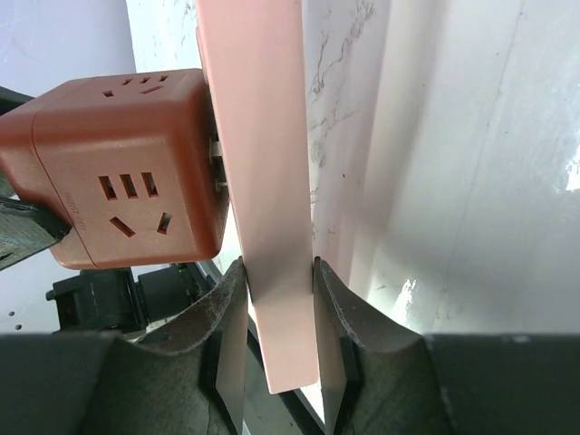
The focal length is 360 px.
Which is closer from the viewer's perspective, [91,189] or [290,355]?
[91,189]

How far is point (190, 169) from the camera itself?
10.1 centimetres

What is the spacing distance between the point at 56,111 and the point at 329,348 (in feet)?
0.323

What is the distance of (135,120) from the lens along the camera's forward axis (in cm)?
9.4

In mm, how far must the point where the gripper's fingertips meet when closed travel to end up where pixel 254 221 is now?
39

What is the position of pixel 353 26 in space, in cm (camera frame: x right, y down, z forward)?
(2.5, -7.2, 13.2)

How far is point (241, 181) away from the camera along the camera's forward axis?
0.109 m

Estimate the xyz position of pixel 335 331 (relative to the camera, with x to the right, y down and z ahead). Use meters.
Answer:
(0.010, 0.025, 0.078)

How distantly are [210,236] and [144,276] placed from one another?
36.4 cm

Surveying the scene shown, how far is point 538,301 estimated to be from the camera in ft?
0.308

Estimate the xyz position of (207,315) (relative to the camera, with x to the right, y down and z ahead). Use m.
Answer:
(-0.020, 0.024, 0.088)

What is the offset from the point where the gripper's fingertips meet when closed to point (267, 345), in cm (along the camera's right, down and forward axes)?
(-0.7, 3.4, 0.4)

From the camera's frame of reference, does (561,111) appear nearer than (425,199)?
Yes

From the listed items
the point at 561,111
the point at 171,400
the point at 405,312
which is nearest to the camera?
the point at 171,400

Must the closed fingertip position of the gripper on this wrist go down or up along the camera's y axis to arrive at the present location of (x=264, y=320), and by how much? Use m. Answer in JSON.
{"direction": "down", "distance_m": 0.021}

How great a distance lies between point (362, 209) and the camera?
15.0cm

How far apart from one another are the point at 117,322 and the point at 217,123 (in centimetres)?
35.4

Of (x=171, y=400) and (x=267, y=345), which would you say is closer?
(x=171, y=400)

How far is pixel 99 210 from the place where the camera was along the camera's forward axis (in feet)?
0.349

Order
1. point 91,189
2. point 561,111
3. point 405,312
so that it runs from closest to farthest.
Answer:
point 561,111 → point 91,189 → point 405,312

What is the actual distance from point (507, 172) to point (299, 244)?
66 mm

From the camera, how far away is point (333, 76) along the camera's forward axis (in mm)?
149

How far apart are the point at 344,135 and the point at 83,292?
35.9cm

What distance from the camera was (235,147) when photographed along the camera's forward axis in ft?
0.338

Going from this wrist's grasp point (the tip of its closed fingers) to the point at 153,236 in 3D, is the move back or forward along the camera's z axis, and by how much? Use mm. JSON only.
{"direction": "back", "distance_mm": 37}

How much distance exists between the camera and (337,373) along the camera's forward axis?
7.0cm

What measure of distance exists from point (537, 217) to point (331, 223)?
0.304 ft
